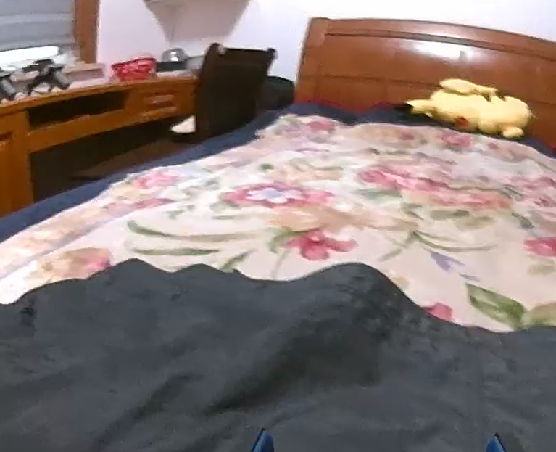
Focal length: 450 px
How far away from the viewer does the surface at x=470, y=41 sit? I need it in m.
Answer:
1.74 metres
What's the camera's distance to the surface at x=198, y=425? I need it in m.
Answer:
0.22 metres
The surface at x=470, y=41 to the surface at x=541, y=39, how far? I need it in m.
Answer:
0.32 metres
Could you estimate how far the surface at x=133, y=106 is from the camera? I need it in m.
Answer:
1.76 metres
Looking at this photo, what's the depth of the surface at x=155, y=14? I need it in m.
Answer:
2.25 metres
farther from camera: the surface at x=541, y=39 or the surface at x=157, y=57?
Answer:
the surface at x=157, y=57
